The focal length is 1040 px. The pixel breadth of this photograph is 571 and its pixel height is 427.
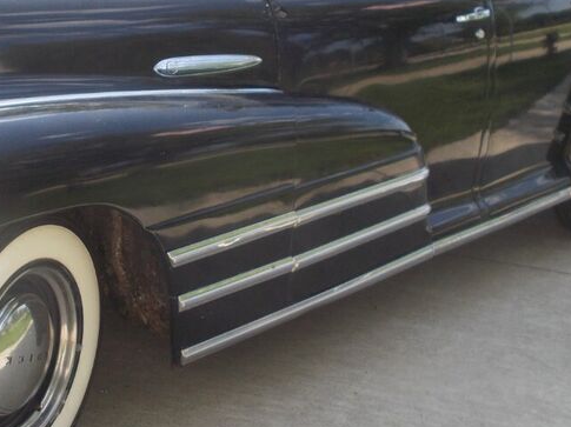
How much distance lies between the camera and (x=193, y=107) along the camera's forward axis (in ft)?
9.61

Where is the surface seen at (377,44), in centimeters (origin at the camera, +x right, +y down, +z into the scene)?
(31, -59, 362)

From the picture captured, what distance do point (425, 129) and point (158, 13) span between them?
1.23 m

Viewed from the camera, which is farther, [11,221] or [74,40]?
[74,40]

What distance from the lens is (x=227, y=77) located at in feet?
10.5

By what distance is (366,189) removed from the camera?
3.42 metres

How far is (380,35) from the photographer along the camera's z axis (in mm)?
3629

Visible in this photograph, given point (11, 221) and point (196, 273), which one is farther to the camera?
point (196, 273)

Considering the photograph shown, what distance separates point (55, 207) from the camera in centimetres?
247

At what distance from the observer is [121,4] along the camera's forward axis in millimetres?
3040

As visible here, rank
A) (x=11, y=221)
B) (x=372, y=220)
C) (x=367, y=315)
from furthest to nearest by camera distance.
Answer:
1. (x=367, y=315)
2. (x=372, y=220)
3. (x=11, y=221)

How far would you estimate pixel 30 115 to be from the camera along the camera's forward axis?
8.36ft

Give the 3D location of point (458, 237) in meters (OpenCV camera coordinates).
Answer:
(0.65, 0.08, 4.08)

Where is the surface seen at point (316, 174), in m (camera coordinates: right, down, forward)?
(0.09, -0.12, 3.21)

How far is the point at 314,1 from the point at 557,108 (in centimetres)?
163

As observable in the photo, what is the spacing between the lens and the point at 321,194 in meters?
3.25

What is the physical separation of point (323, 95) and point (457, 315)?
47.6 inches

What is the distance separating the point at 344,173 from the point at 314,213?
183 mm

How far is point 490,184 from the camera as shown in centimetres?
436

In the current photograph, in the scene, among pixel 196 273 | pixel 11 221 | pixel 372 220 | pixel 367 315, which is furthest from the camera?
pixel 367 315

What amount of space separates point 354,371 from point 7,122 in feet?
5.50

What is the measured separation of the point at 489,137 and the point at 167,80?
5.46 feet

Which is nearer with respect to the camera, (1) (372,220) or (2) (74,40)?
(2) (74,40)
